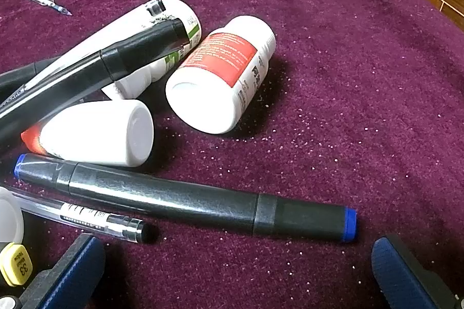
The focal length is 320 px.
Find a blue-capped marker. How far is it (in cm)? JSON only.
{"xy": [182, 199], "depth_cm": 12.6}
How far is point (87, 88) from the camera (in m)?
0.13
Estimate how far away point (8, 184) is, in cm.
14.0
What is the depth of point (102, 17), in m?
0.22
